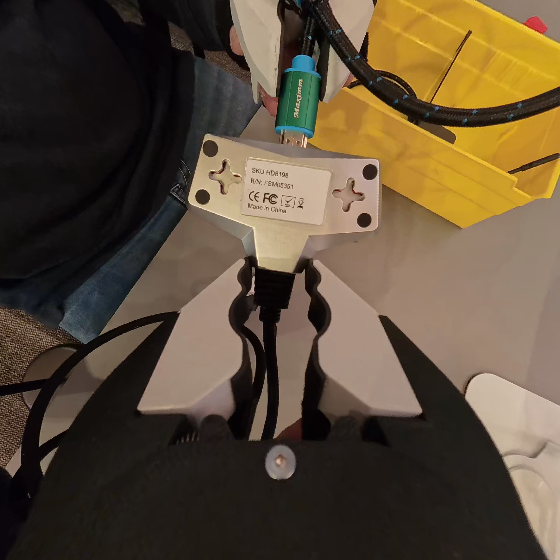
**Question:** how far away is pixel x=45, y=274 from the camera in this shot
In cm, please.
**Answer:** 29.8 centimeters.

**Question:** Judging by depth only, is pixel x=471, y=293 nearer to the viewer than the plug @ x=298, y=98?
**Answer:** No.

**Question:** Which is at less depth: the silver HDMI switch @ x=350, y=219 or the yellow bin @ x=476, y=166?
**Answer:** The silver HDMI switch.

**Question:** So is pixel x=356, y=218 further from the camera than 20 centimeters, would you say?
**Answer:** No.

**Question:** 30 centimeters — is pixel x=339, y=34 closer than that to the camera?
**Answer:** Yes.

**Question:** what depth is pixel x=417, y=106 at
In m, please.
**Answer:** 0.112 meters.

